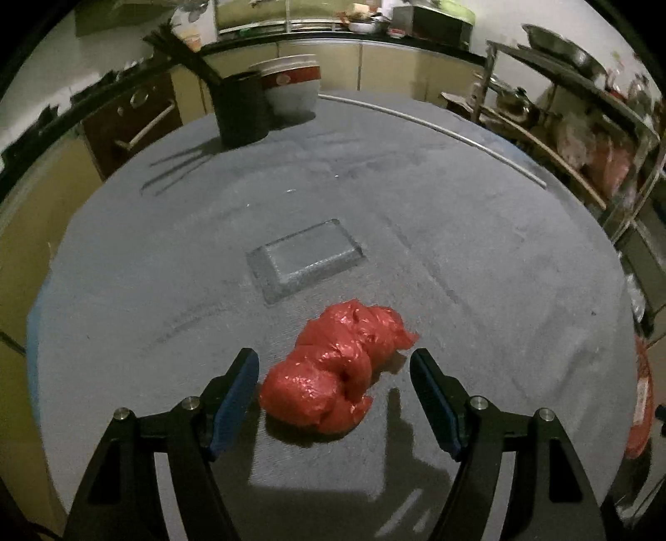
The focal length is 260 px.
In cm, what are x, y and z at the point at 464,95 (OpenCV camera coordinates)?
(84.4, -121.7, 112.5)

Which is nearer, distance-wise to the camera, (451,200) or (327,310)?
(327,310)

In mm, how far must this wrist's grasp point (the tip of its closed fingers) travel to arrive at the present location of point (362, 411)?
37

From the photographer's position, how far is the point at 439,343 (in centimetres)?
16.2

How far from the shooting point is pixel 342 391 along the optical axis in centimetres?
11.5

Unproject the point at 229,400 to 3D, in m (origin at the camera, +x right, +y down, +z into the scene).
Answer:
(-0.037, 0.041, 0.080)

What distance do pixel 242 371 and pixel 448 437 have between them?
8.3 centimetres

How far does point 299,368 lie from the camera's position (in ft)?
0.355

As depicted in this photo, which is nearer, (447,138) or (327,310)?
(327,310)

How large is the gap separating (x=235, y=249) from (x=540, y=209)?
15.30 inches

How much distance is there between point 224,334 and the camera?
0.531ft

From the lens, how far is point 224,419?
72 millimetres

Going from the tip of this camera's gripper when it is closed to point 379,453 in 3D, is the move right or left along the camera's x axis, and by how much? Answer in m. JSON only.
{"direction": "right", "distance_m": 0.027}

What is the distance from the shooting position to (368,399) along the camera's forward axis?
0.130 m

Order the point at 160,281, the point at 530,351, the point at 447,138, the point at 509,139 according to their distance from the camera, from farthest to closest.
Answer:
the point at 509,139 > the point at 447,138 > the point at 160,281 > the point at 530,351

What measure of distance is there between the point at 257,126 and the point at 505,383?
1.359 ft

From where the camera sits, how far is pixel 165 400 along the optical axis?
0.433ft

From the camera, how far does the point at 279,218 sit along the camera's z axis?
224mm

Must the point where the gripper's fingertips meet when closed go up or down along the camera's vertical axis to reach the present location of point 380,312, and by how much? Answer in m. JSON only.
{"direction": "up", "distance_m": 0.020}

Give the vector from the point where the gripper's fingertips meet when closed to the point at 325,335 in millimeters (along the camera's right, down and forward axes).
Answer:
(-3, -12, -13)

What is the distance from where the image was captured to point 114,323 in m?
0.158

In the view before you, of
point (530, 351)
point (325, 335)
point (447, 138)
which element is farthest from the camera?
point (447, 138)

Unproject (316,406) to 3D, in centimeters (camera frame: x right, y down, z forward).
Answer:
(-0.7, 5.2, 10.2)

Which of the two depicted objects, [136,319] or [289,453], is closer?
[289,453]

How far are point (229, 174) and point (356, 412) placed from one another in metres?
0.282

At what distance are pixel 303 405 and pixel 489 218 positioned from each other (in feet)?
0.864

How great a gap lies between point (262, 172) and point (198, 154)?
141 mm
